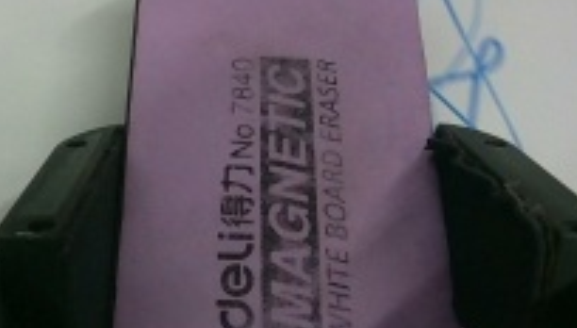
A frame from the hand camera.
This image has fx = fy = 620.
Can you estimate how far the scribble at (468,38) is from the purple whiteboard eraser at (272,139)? approx 7.9 cm
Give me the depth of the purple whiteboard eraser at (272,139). Around 8.9 cm.
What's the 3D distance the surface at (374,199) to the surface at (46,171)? Best guess: 4.5 cm.
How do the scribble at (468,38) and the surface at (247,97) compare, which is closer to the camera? The surface at (247,97).
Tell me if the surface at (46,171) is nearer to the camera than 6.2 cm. No.
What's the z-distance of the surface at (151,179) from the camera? 8.4 cm.
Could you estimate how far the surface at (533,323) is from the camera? Estimated at 7.1 cm.
